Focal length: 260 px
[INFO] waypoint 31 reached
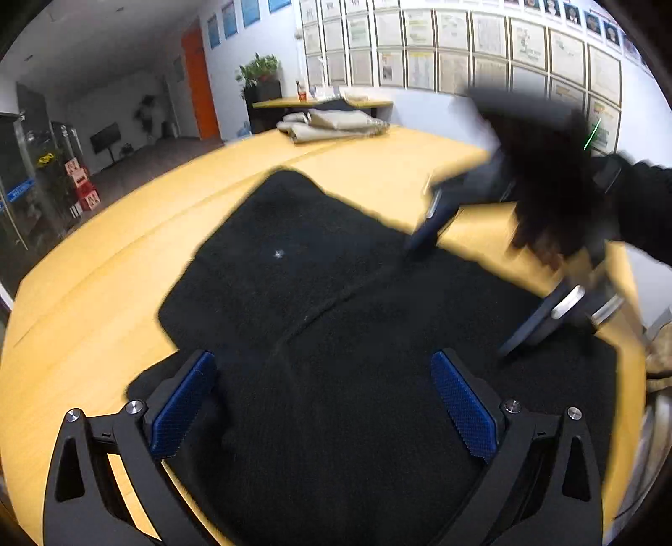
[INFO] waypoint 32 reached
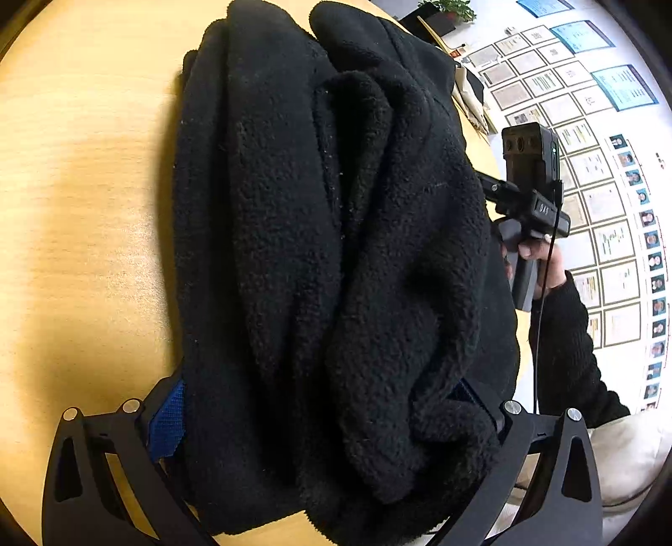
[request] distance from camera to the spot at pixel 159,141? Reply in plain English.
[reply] The camera is 13.2 centimeters from the spot at pixel 159,141.
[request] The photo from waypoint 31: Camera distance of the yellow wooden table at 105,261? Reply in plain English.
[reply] Its depth is about 38.3 centimeters.
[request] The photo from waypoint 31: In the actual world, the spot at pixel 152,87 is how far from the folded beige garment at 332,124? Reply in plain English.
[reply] They're about 689.9 centimeters apart.
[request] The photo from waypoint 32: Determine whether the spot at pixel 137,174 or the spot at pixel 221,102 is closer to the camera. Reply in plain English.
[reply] the spot at pixel 221,102
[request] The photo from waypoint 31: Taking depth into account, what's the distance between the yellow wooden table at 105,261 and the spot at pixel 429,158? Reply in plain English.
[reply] 78.1 centimeters
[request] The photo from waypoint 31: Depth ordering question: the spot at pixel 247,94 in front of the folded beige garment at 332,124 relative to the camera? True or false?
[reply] false
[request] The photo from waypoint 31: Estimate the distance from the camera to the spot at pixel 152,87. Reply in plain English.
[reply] I'd estimate 402.9 centimeters.
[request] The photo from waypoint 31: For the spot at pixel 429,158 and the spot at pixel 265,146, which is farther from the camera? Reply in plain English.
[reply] The spot at pixel 265,146 is further away.
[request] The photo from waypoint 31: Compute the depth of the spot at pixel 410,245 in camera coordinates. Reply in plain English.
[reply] 18.9 centimeters or so.
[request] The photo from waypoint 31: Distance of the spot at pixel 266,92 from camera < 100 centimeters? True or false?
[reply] false
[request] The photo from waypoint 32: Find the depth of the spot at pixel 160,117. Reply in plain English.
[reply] Looks like 13.1 centimeters.
